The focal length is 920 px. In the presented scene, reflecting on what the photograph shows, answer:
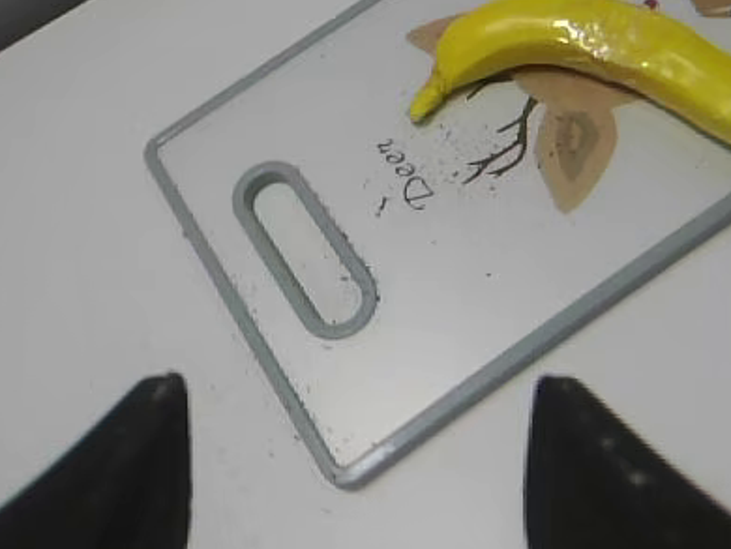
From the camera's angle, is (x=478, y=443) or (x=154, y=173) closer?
(x=478, y=443)

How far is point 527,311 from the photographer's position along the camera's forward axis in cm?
41.7

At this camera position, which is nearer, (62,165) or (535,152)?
(535,152)

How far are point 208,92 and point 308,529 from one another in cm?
24.9

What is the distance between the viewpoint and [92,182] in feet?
1.683

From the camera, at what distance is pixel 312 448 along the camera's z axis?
41.7cm

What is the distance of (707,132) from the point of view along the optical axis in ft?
1.413

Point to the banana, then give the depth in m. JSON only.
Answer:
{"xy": [636, 62], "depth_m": 0.422}

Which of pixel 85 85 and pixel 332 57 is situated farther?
pixel 85 85

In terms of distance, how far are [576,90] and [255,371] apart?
0.210 m

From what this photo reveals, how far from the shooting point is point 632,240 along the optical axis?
419 millimetres

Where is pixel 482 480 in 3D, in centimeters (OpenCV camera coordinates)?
(4.9, 8.7, 40.1)

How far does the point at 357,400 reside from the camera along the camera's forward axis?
421 mm

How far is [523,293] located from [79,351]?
226 millimetres

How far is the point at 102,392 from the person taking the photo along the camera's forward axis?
18.14 inches

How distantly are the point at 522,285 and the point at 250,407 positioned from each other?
13.9 cm

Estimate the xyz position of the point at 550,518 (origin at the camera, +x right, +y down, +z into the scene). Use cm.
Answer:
(2.1, 2.8, 11.1)

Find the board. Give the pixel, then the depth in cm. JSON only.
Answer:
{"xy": [486, 283], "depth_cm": 42.7}

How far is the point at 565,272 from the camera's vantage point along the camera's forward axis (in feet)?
1.380
